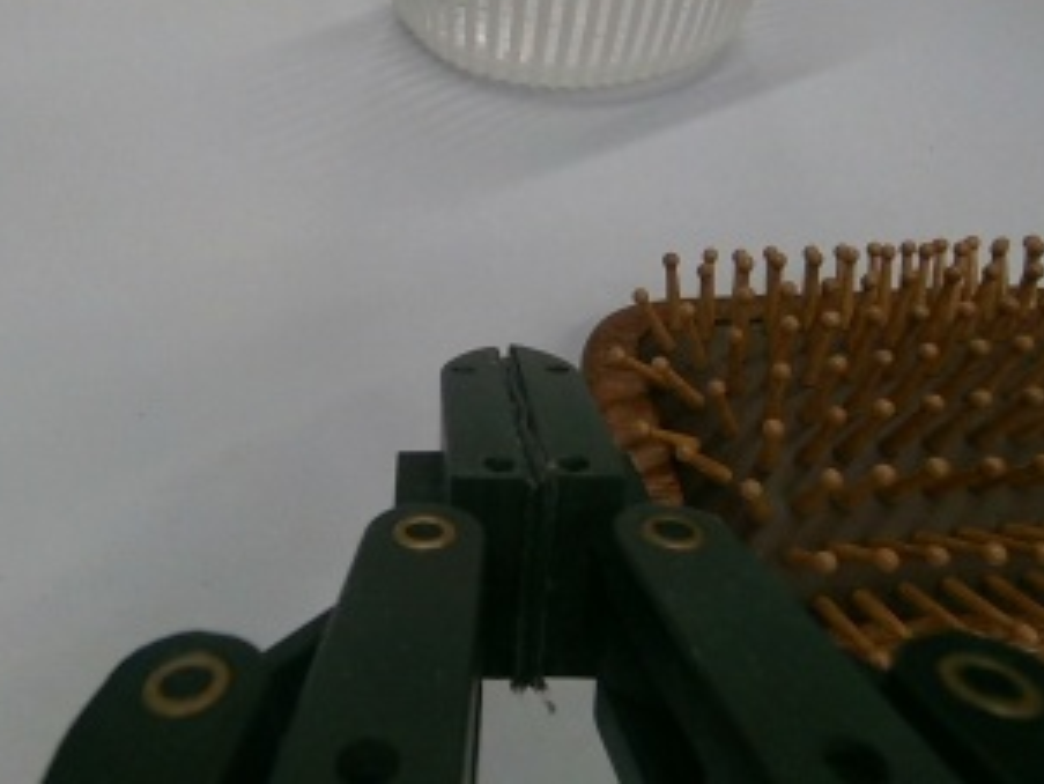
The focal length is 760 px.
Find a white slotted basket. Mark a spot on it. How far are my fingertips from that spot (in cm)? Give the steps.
Where the fingertips would meet: pixel (492, 417), depth: about 11.4 cm
White slotted basket: pixel (553, 19), depth: about 21.6 cm
Ahead = object depth - fingertip depth = 21.6 - 11.4 = 10.2 cm
Right of the fingertips: about 2.6 cm
Down from the fingertips: about -10.8 cm
Total distance = sqrt(ahead^2 + right^2 + down^2) = sqrt(10.2^2 + 2.6^2 + (-10.8)^2) = 15.1 cm
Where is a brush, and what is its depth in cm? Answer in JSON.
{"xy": [893, 404], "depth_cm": 11.9}
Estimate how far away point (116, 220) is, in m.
0.200
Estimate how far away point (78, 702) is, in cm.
12.7
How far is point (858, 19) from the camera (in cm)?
27.8
